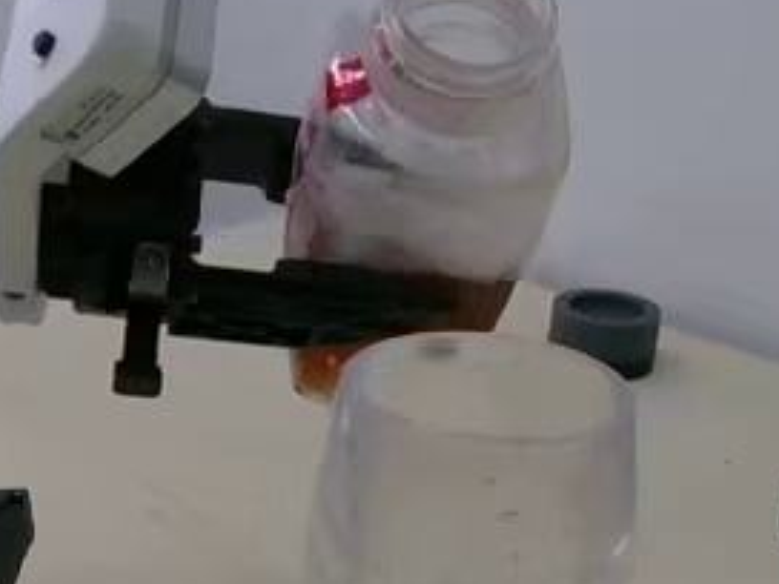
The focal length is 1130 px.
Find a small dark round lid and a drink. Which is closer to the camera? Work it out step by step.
Small dark round lid: at (605, 324), depth ≈ 63.2 cm
Drink: at (473, 302), depth ≈ 28.0 cm
Comparison: 28.0 < 63.2
Closer: drink
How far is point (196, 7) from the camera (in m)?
0.223
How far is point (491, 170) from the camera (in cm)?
24.1
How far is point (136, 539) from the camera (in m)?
0.467
